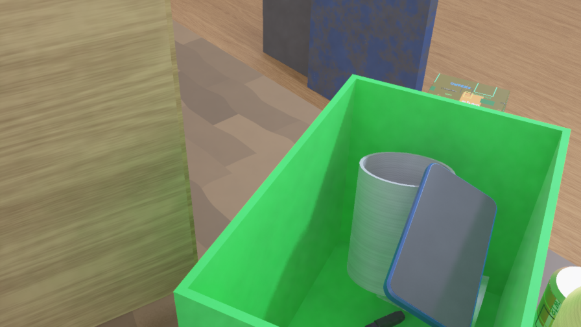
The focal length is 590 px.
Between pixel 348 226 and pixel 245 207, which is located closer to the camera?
pixel 245 207

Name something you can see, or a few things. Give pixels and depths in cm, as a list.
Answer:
- phone [442, 250]: 44.9 cm

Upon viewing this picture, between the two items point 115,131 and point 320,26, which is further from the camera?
point 320,26

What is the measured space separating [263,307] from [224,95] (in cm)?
51.0

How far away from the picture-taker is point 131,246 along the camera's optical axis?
56.7 cm

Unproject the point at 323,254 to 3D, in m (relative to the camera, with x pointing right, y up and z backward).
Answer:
(0.036, -0.099, -0.648)

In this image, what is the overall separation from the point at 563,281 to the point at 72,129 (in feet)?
1.36

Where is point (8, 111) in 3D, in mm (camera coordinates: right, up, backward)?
(-205, 38, -432)

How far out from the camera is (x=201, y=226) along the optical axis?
0.72 metres

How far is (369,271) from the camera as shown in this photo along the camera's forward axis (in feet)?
1.75

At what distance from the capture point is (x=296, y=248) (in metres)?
0.55

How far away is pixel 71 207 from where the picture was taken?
0.51m

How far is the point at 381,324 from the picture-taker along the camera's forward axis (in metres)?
0.59

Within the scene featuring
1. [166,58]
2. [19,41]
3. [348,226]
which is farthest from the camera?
[348,226]

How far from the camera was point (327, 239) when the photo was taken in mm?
644

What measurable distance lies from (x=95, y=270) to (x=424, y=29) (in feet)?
5.47

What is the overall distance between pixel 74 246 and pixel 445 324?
326 millimetres

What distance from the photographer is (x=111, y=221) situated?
537 mm
